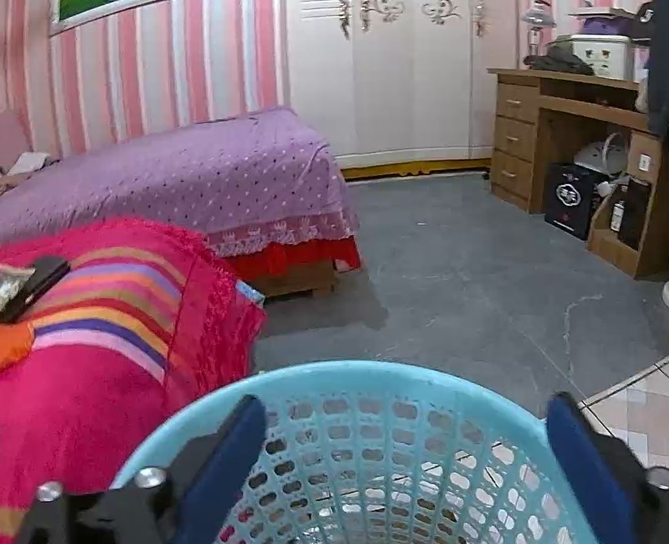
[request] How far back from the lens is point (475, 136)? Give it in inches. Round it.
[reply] Roughly 99 in
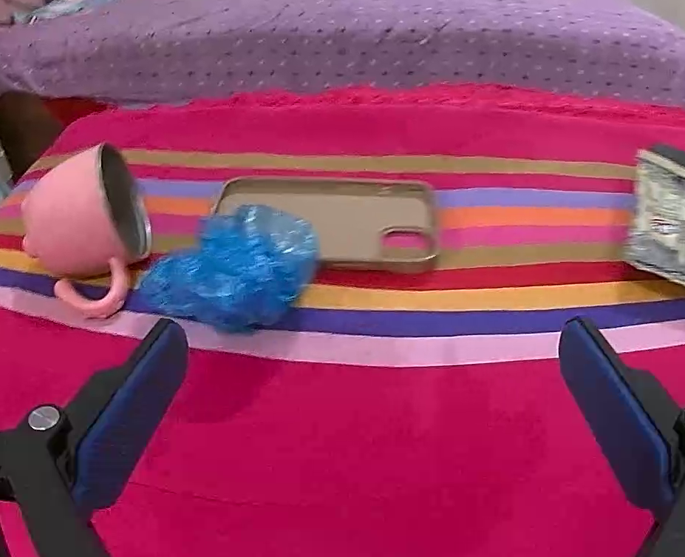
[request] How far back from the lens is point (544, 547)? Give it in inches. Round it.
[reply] Roughly 6 in
